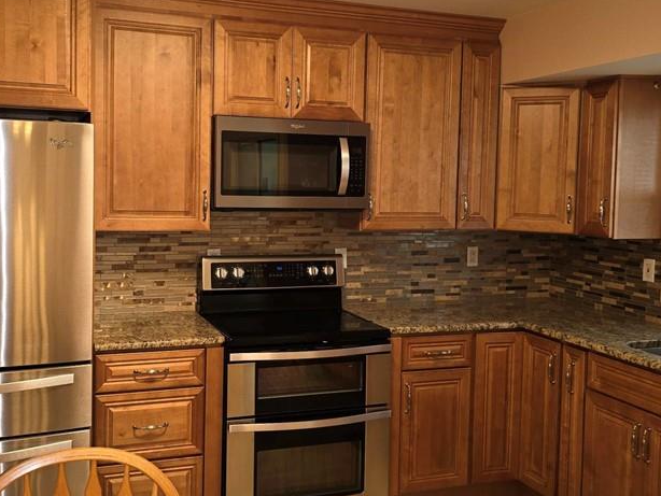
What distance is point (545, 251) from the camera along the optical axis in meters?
4.27

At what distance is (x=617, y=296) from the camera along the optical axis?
378 centimetres

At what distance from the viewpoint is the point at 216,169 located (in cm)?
323

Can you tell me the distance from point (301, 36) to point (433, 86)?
2.31ft

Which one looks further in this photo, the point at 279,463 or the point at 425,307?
the point at 425,307

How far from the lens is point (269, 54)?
3.31 meters

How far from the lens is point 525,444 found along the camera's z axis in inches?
139

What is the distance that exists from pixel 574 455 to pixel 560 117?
1560 millimetres

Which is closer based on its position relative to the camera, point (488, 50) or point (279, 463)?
point (279, 463)

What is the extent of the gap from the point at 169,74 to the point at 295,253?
3.48 ft

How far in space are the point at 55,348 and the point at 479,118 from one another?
2265mm

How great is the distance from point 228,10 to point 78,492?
204 cm

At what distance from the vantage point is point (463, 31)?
3652 millimetres

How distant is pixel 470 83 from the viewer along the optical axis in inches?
146

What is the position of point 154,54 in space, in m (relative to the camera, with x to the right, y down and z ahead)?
(-0.74, -0.82, 3.12)

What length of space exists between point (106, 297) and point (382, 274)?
4.56 ft

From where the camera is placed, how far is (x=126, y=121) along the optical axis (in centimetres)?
310

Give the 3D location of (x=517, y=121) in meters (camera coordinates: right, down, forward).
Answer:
(0.93, -0.64, 3.75)

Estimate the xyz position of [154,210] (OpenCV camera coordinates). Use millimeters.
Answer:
(-751, -161, 3180)

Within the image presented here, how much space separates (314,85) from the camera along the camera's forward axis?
340 centimetres
